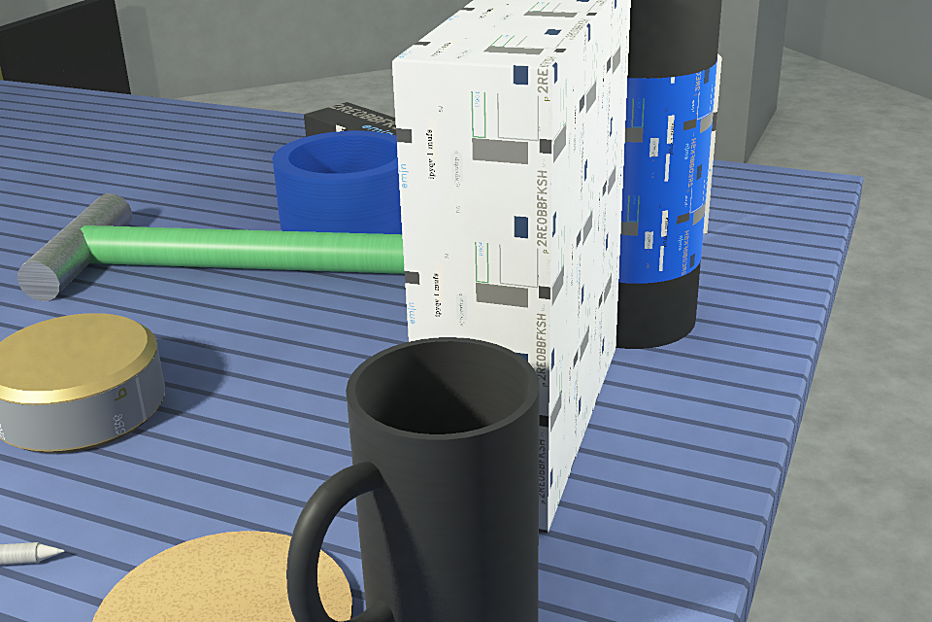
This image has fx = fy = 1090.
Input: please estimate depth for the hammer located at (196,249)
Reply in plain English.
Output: Seen from the camera, the hammer located at (196,249) lies at a depth of 0.683 m.
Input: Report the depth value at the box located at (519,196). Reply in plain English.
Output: The box located at (519,196) lies at roughly 0.390 m from the camera.
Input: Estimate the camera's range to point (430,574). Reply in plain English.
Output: Measured from the camera, point (430,574) is 0.364 m away.
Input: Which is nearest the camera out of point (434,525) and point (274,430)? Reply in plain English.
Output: Of point (434,525) and point (274,430), the camera is closer to point (434,525).
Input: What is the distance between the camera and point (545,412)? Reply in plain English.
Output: The camera sees point (545,412) at a depth of 0.430 m.
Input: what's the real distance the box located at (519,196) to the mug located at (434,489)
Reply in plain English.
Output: As the crow flies, the box located at (519,196) to the mug located at (434,489) is 0.111 m.
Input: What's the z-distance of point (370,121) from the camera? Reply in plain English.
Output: The camera is separated from point (370,121) by 0.838 m.
